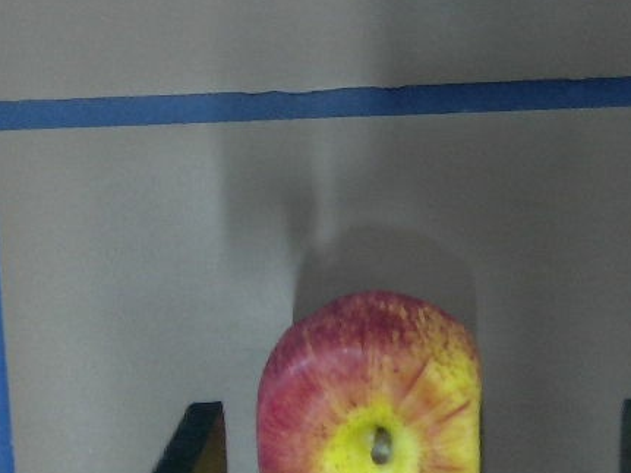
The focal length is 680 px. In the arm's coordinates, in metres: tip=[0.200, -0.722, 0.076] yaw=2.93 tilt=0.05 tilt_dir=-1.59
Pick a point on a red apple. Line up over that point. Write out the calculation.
Red apple: at (368, 401)
Spot straight below the gripper: (422, 385)
Offset right in the picture: about -0.014 m
Offset up in the picture: about -0.005 m
Picture right, in the arm's axes = (cos(yaw), sin(yaw)) = (cos(2.93), sin(2.93)) = (-0.978, 0.210)
Picture up, in the arm's axes = (-sin(yaw), cos(yaw)) = (-0.210, -0.978)
Move = offset right * picture right + offset up * picture up = -0.014 * (-0.978, 0.210) + (-0.005) * (-0.210, -0.978) = (0.015, 0.002) m
New position = tip + move = (0.200, -0.722) + (0.015, 0.002) = (0.215, -0.720) m
Distance to move = sqrt(0.015^2 + 0.002^2) = 0.015 m
Lined up already (within 0.02 m)? 0.015 < 0.02, so yes
